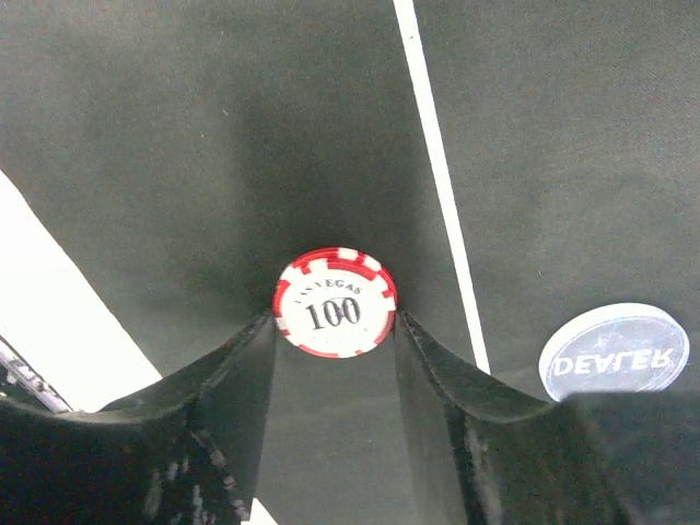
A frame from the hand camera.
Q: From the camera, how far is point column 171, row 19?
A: 4.1 in, roughly.
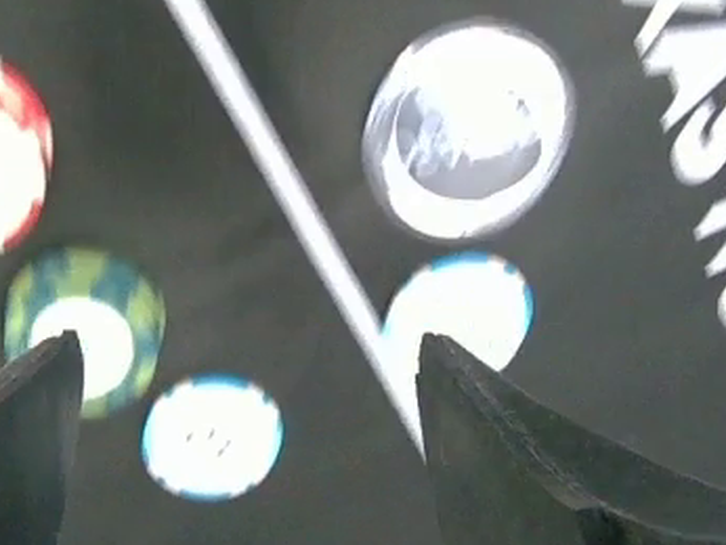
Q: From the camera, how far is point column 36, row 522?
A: 4.6 in, roughly.
